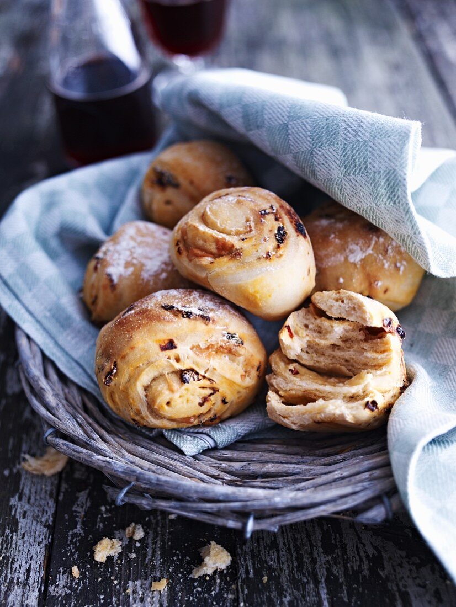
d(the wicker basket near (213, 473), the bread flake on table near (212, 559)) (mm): 44
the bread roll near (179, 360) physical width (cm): 9
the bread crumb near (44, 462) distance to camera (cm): 53
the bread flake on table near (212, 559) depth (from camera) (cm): 47
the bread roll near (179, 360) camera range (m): 0.48
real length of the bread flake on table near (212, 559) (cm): 2
